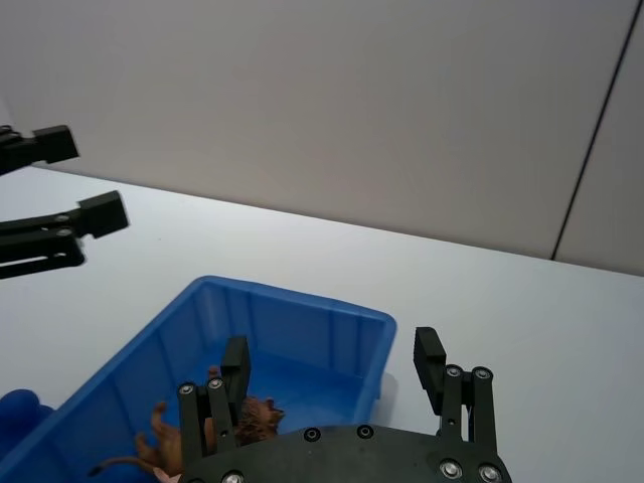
camera-to-surface at (x=598, y=339) distance (centimetres) = 37.8
the surface at (x=581, y=200) distance to camera (centimetres) = 45.2
lens-to-surface at (x=32, y=439) distance (centimetres) = 22.0
sensor-to-surface at (x=287, y=344) distance (centimetres) = 34.8
